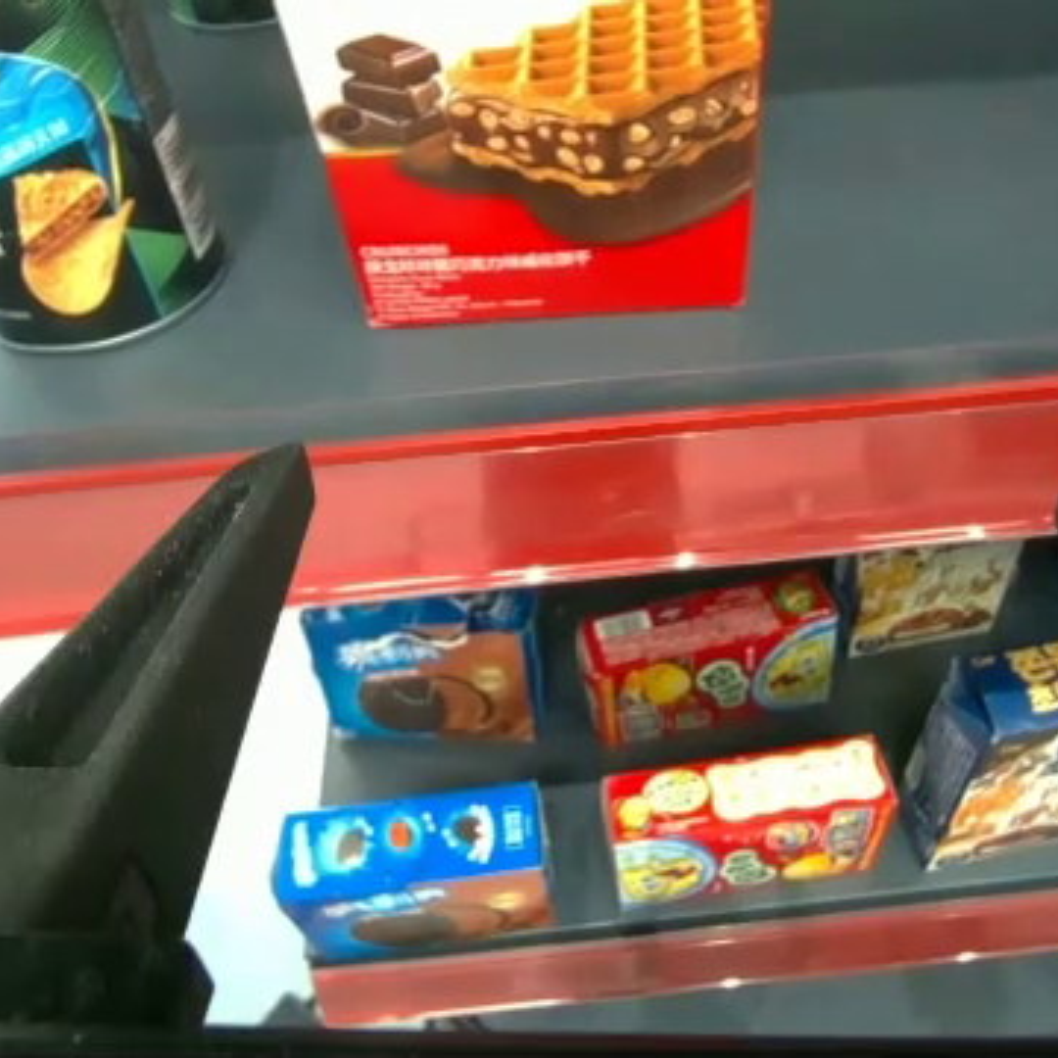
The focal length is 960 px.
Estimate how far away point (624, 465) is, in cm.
22.7
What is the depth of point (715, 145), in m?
0.208
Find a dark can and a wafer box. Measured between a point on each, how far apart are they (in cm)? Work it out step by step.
Dark can: at (36, 177), depth ≈ 20.7 cm
Wafer box: at (539, 148), depth ≈ 20.6 cm
Offset across the image ≈ 11.0 cm
Depth offset = 20.7 − 20.6 = 0.1 cm
Distance = √(offset across the image² + depth offset²) = √(11.0² + 0.1²) = 11.0 cm
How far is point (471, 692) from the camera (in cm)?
57.7
